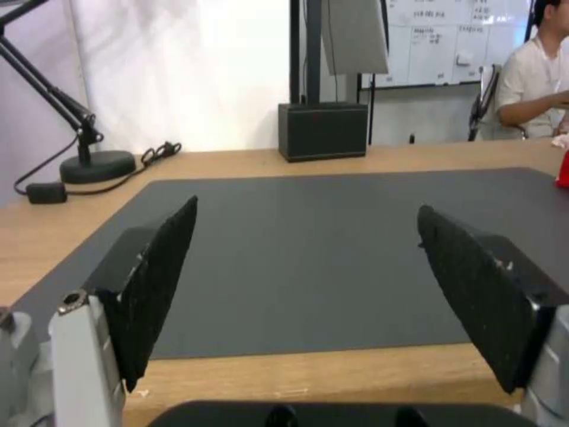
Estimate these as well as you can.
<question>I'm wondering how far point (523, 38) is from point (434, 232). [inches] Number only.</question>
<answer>149.3</answer>
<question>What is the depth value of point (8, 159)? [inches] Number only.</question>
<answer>29.0</answer>
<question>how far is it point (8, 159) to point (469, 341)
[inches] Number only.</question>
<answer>40.2</answer>
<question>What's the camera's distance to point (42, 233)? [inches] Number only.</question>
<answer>16.0</answer>
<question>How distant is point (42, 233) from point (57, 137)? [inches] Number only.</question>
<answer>17.5</answer>
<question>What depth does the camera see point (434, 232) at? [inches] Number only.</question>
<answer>4.6</answer>
